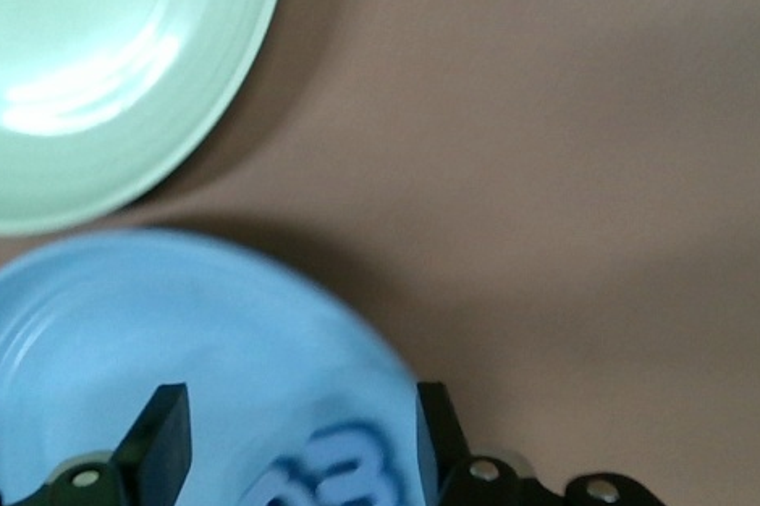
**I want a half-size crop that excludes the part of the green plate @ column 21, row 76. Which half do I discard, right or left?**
left

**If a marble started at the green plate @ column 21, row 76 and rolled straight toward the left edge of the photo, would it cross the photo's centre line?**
no

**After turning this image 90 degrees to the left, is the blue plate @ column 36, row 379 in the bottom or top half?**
bottom

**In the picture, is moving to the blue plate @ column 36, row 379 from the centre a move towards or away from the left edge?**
towards

